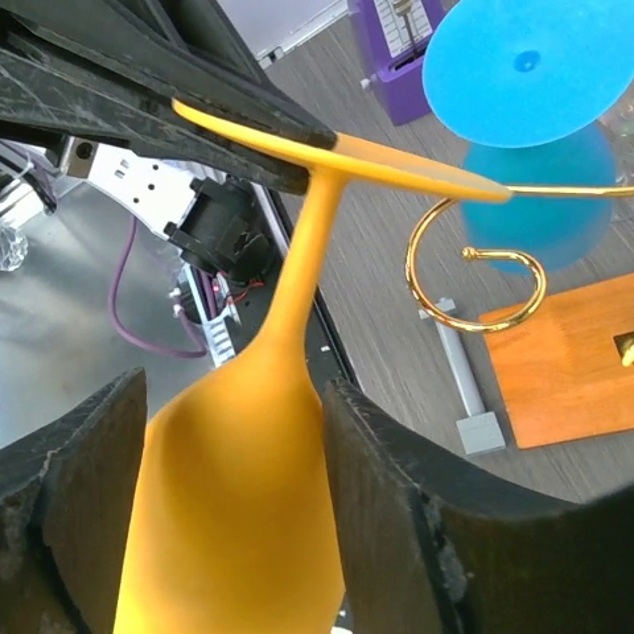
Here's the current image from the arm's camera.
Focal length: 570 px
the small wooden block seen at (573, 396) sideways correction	Right 27.2 centimetres
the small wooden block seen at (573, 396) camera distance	46.0 centimetres
